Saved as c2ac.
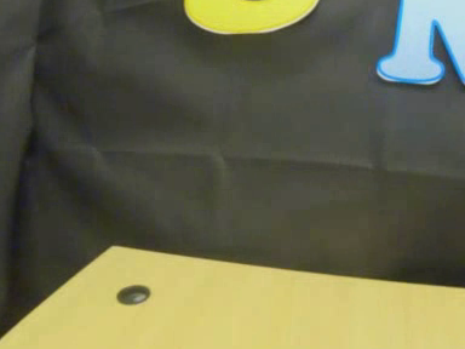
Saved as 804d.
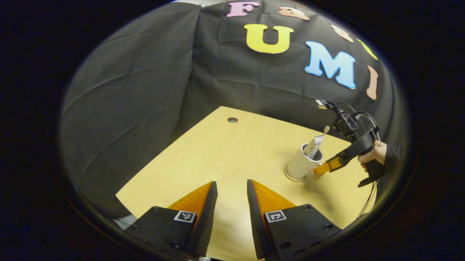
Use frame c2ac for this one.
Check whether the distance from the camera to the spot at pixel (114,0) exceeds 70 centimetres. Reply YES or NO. YES
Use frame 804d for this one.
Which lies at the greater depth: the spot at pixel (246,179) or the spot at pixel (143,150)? spot at pixel (143,150)
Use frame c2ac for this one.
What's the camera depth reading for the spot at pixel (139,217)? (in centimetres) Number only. 102.9
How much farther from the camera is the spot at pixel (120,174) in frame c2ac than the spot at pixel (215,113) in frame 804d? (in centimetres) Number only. 21.7
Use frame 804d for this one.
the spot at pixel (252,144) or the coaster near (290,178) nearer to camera coaster near (290,178)
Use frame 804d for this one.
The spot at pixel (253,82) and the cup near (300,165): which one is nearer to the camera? cup near (300,165)
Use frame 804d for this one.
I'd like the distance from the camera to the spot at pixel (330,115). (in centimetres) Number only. 67.2
